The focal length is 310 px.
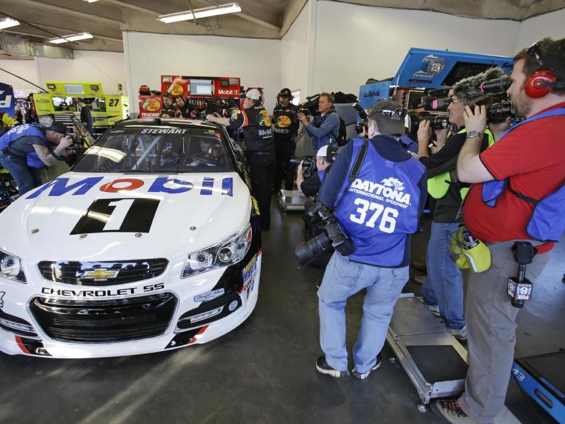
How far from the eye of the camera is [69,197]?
2.14m

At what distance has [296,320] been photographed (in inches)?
93.2

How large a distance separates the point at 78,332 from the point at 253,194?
8.51 ft

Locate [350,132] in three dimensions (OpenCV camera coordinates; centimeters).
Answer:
(121, -142, 559)

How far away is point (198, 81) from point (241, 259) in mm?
8866

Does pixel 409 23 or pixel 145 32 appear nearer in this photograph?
pixel 409 23

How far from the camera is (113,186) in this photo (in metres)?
2.32

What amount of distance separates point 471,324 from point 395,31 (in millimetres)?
6820

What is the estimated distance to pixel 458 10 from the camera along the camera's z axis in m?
6.71

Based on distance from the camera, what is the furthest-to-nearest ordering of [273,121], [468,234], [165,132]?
[273,121] > [165,132] > [468,234]

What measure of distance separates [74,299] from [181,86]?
27.6 ft

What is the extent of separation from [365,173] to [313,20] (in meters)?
6.04

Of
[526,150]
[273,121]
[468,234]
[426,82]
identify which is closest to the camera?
[526,150]

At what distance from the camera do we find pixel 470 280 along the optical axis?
1.53m

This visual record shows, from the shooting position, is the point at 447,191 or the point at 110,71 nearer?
the point at 447,191

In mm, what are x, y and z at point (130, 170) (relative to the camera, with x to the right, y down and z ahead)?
(-1274, -344, 2642)

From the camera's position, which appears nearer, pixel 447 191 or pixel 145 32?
pixel 447 191

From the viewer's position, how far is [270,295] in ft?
8.74

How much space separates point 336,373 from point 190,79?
953 cm

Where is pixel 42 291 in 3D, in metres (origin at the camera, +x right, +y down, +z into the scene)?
(-1.22, 0.41, 1.61)

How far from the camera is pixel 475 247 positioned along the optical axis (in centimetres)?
137

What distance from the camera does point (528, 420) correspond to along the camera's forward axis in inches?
64.5

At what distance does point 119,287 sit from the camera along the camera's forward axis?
1.61m
